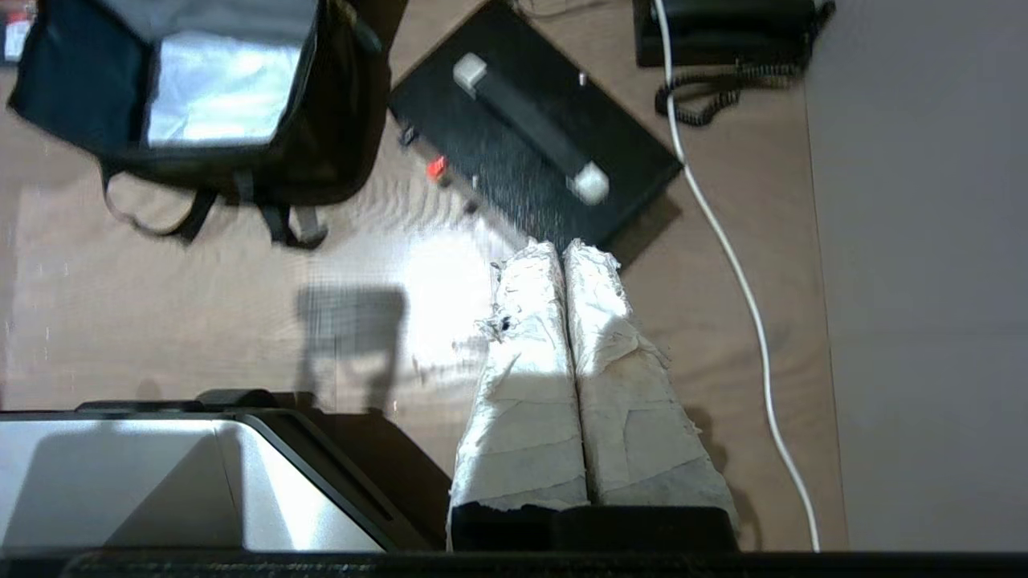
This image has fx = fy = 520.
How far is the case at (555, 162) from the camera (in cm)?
53.6
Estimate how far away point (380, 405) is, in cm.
64.1
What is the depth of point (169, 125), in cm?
67.7
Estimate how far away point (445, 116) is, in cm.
52.2
